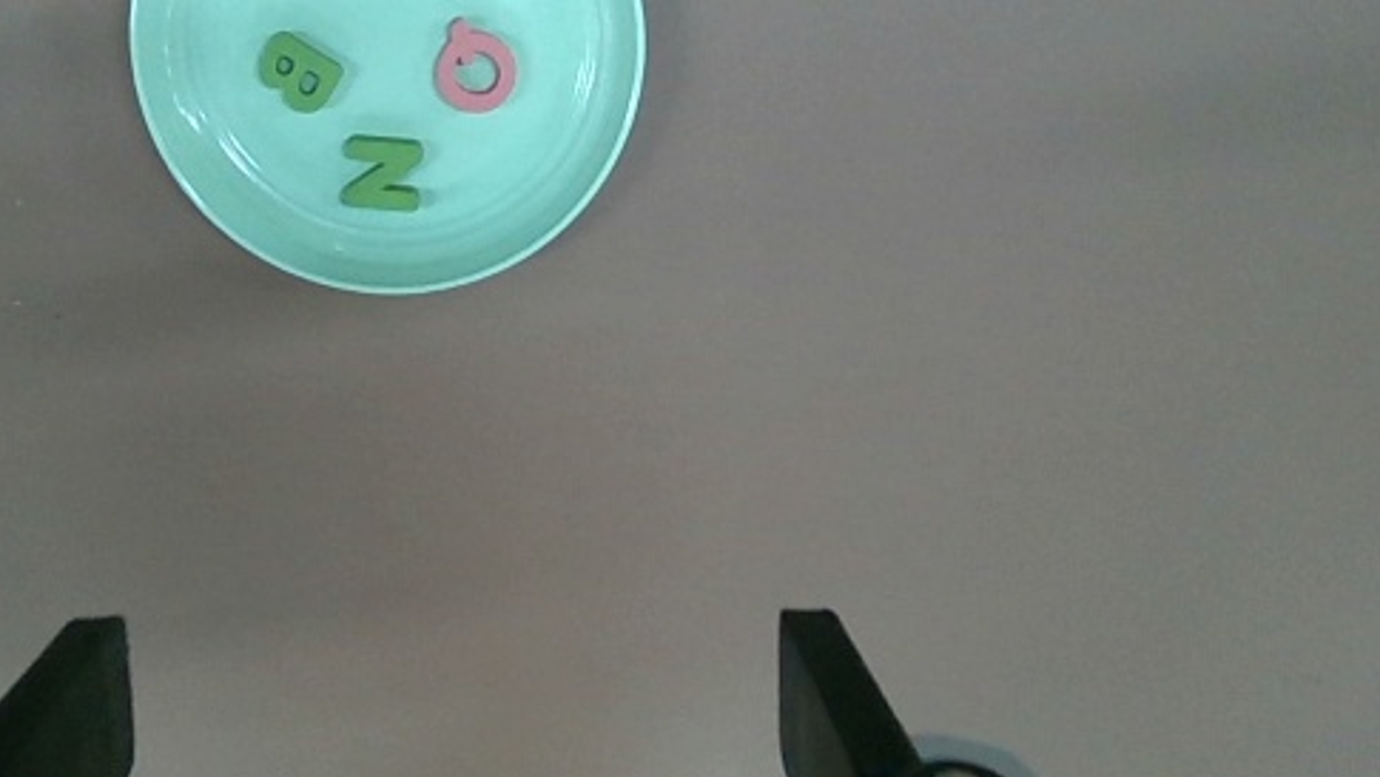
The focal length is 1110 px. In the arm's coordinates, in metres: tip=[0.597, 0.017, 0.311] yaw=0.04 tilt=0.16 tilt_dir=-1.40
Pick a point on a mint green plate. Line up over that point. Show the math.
Mint green plate: pixel (192, 115)
Going straight down, the gripper lands at: (477, 174)
Error right in the picture ≈ -0.113 m
Error up in the picture ≈ 0.030 m
Picture right, in the arm's axes = (cos(yaw), sin(yaw)) = (cos(0.04), sin(0.04)) = (0.999, 0.040)
Picture up, in the arm's axes = (-sin(yaw), cos(yaw)) = (-0.040, 0.999)
Move = error right × picture right + error up × picture up = -0.113 × (0.999, 0.040) + 0.030 × (-0.040, 0.999) = (-0.114, 0.025) m
New position = tip + move = (0.597, 0.017) + (-0.114, 0.025) = (0.483, 0.042) m
Length of the move = √((-0.114)² + 0.025²) = 0.117 m
Lined up before moving (within 0.02 m)? 0.117 ≥ 0.02, so no
